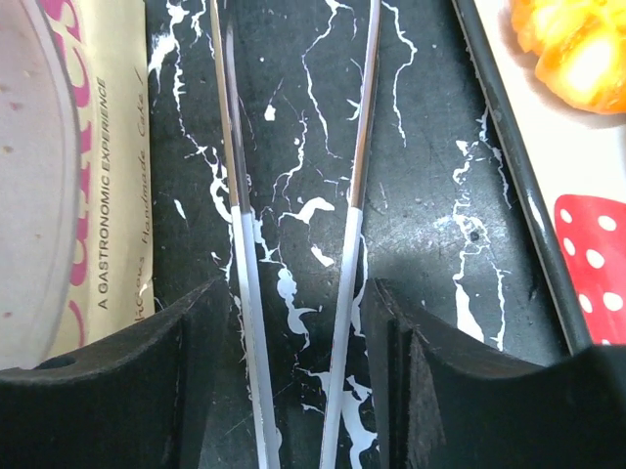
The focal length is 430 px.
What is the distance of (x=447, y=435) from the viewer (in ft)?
0.222

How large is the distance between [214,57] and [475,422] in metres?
0.190

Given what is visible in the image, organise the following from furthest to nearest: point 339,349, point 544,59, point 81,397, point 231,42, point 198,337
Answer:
point 231,42, point 339,349, point 544,59, point 198,337, point 81,397

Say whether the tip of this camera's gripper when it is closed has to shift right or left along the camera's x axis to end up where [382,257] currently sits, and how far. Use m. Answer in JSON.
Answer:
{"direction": "right", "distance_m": 0.035}

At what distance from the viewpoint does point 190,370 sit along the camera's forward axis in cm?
11.0

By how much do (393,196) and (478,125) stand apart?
45mm

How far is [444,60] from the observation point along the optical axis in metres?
0.177

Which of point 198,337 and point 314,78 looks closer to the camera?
point 198,337

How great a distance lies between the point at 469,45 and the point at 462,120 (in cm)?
2.8

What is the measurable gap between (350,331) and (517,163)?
0.091 meters

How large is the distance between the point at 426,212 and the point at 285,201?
0.197 feet

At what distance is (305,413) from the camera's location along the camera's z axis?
174 mm

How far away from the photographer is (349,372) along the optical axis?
17.3 cm

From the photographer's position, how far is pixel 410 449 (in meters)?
0.095

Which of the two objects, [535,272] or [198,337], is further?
[535,272]

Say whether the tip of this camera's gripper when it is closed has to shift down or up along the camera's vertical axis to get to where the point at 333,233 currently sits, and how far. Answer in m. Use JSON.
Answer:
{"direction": "up", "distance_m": 0.019}

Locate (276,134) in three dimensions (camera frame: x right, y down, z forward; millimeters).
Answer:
(-16, -44, 188)

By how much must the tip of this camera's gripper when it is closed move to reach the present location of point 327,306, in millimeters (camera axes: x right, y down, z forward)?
(12, 11, 28)

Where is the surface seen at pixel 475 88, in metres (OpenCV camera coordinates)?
(0.067, -0.060, 0.174)

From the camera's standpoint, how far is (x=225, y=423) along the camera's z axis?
0.181m

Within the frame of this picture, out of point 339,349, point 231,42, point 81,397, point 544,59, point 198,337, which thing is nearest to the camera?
point 81,397

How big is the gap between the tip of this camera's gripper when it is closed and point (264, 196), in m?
0.053

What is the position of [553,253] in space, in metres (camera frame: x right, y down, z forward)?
(0.084, 0.007, 0.146)

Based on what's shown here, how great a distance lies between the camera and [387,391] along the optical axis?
0.124 metres

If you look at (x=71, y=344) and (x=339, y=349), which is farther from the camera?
(x=339, y=349)

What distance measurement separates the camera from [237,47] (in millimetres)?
196

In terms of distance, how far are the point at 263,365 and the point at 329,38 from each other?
14.4 cm
